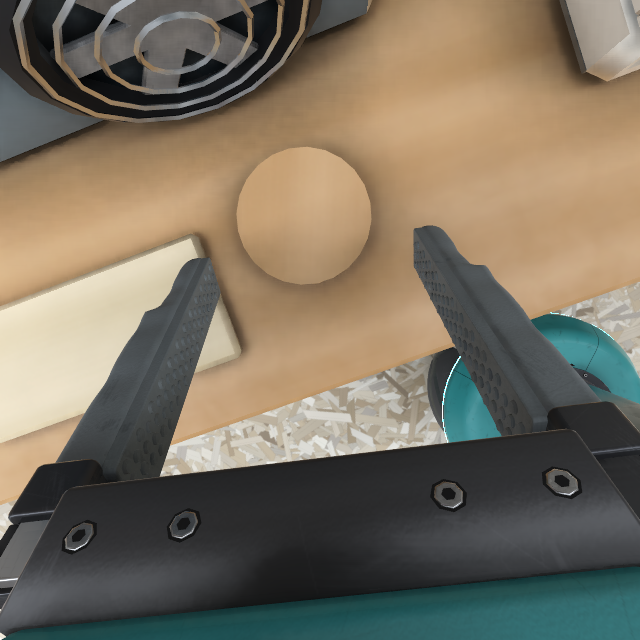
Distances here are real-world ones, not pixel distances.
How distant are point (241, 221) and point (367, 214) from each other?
58 mm

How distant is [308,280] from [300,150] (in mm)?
59

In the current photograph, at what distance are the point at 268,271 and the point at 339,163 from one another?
0.192 ft

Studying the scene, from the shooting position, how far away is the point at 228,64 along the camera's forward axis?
0.172 m

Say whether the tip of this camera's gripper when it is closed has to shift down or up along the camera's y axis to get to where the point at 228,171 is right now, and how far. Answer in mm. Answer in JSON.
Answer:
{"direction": "up", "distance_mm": 55}

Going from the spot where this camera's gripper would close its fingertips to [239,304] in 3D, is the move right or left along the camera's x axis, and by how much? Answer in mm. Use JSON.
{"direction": "left", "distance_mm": 41}

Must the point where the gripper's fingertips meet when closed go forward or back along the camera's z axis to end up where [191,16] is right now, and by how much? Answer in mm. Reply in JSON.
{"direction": "back", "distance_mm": 30}

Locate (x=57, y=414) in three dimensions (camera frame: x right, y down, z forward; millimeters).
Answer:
(-143, 51, 222)

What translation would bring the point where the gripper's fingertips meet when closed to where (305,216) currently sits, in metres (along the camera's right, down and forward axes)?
(-0.004, -0.023, 0.020)

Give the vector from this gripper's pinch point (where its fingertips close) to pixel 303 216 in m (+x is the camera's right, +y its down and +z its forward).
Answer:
(-0.005, -0.023, 0.020)

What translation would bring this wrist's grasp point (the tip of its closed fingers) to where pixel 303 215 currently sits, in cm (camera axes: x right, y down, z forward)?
(-0.5, -2.4, 2.0)

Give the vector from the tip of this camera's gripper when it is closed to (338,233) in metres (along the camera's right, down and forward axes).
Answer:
(0.011, -0.016, 0.021)

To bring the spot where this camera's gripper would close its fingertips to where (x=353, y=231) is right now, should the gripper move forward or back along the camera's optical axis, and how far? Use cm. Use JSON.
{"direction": "forward", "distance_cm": 2.0}

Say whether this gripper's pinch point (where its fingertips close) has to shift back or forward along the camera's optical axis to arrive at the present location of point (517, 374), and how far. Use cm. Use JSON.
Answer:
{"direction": "back", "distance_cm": 7.9}

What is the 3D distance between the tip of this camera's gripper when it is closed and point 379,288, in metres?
0.063

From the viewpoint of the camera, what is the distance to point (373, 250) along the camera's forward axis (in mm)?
217

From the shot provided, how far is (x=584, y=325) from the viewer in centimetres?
72.6

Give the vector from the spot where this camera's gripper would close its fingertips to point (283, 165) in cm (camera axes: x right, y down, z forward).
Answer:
(-1.4, -4.6, 1.9)

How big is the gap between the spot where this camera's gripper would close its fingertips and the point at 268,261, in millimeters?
31

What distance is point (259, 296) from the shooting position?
221mm
